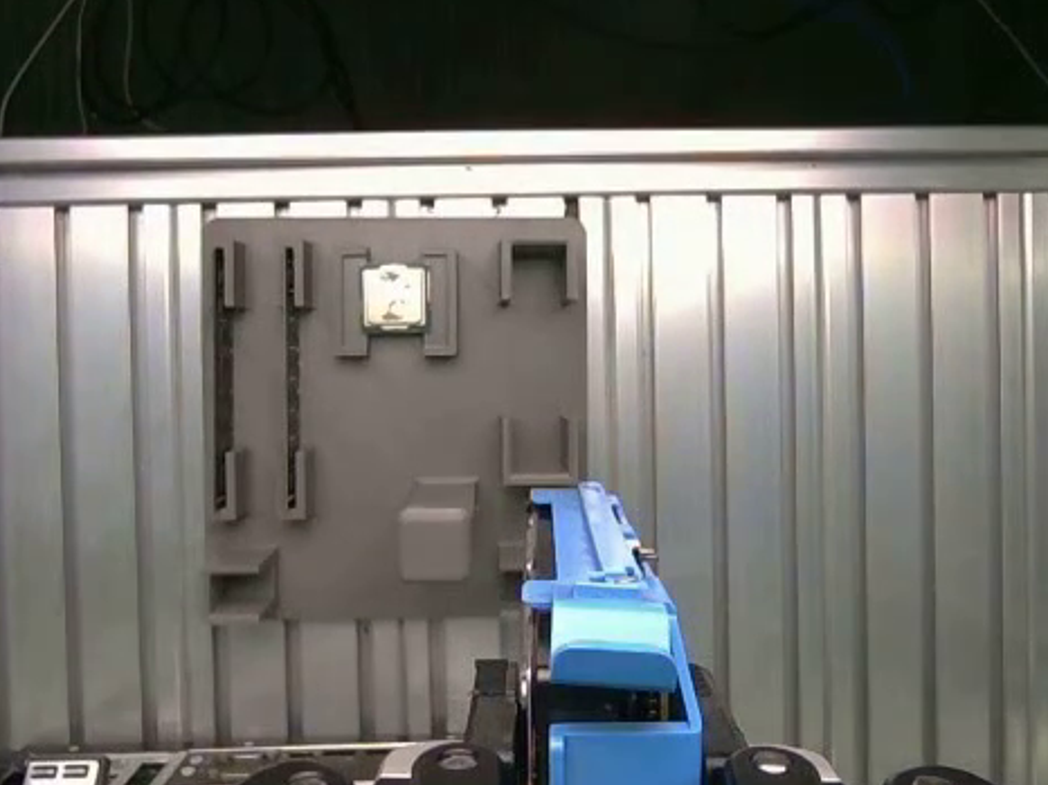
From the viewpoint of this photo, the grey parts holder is 19 inches away.
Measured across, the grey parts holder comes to 8 inches.
